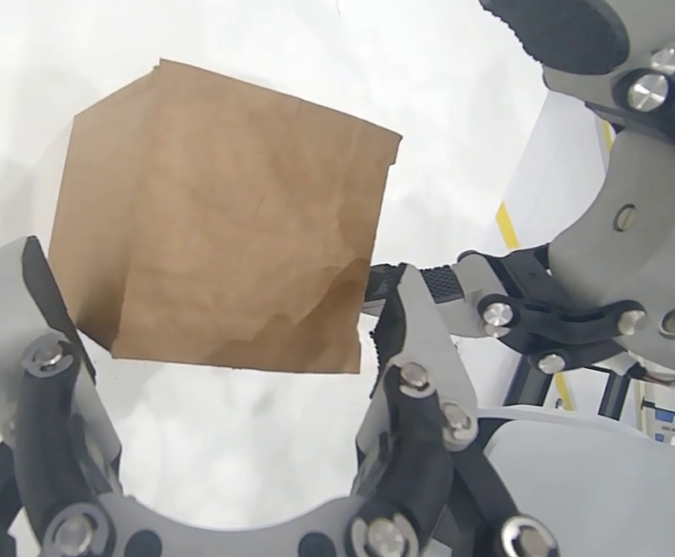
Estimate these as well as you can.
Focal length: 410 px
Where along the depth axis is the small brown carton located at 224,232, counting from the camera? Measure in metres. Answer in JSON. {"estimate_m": 0.109}
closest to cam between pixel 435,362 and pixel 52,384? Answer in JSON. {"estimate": "pixel 52,384"}
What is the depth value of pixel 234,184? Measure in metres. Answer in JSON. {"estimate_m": 0.109}
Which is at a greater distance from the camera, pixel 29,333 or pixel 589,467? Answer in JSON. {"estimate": "pixel 589,467"}
